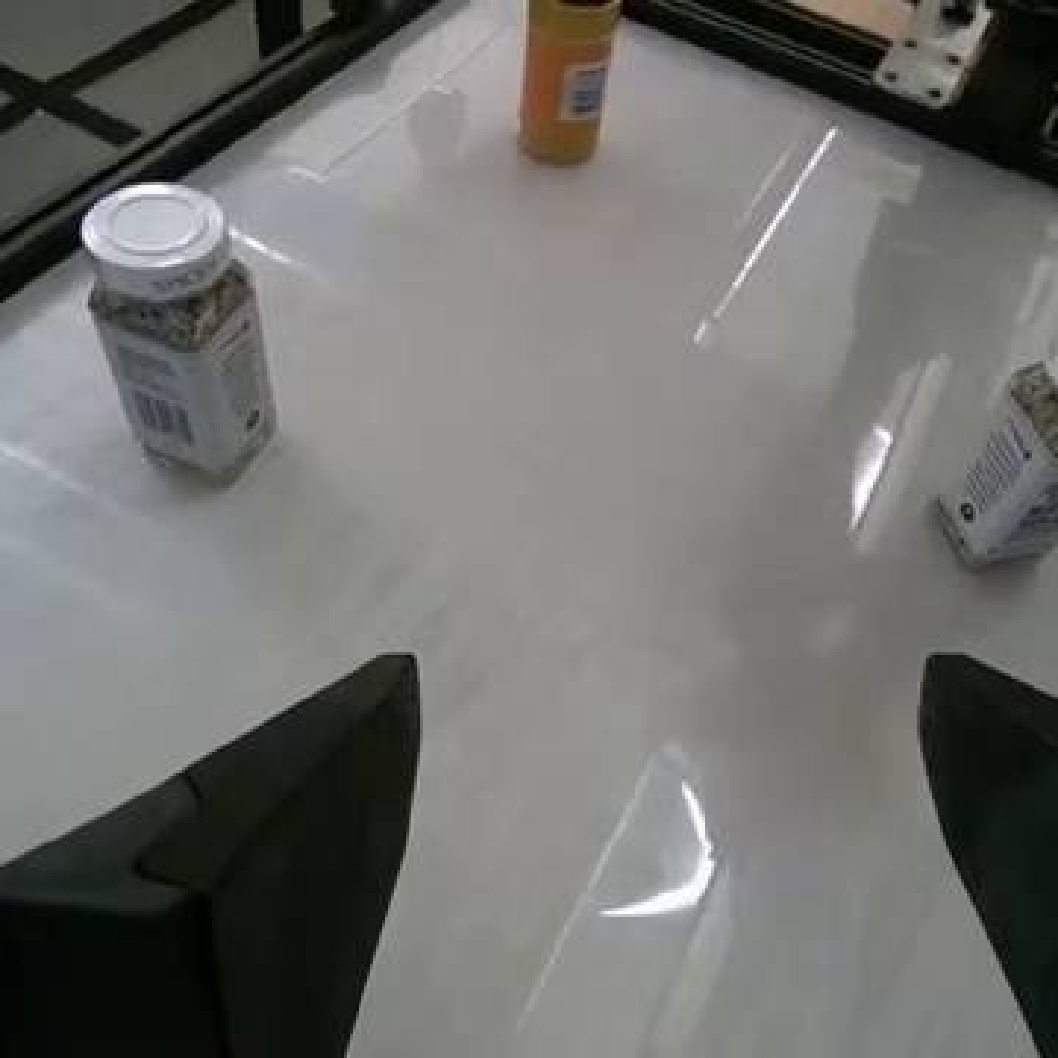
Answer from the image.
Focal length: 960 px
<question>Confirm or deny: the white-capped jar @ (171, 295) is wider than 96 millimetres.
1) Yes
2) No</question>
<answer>2</answer>
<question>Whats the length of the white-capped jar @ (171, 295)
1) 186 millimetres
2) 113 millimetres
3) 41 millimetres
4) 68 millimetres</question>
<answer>2</answer>
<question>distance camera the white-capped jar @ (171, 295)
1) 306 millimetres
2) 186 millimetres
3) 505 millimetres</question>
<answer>1</answer>
